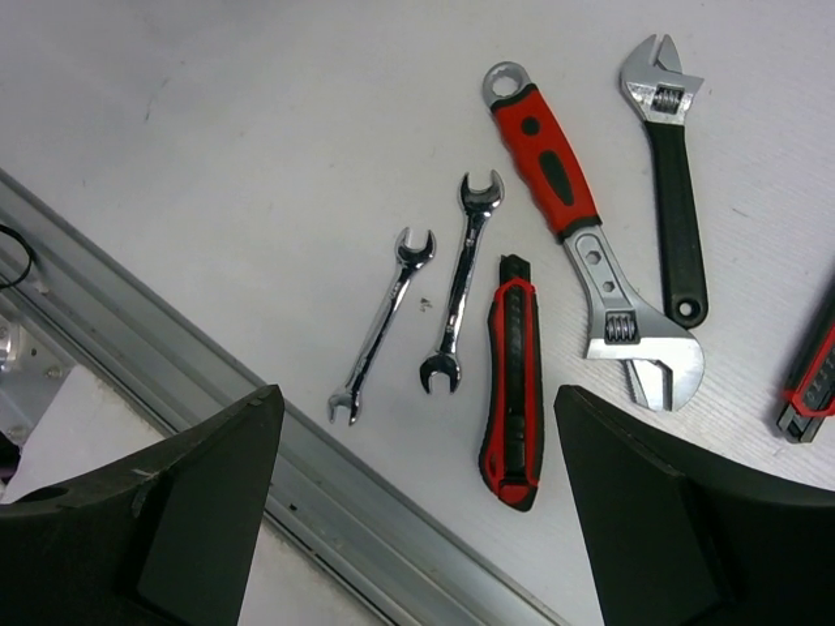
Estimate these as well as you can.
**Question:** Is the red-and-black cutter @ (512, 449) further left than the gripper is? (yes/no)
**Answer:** No.

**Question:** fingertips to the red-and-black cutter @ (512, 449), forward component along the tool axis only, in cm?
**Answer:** Close to 6.8 cm.

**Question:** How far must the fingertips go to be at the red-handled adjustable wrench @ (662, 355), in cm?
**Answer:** 21.2 cm, roughly.

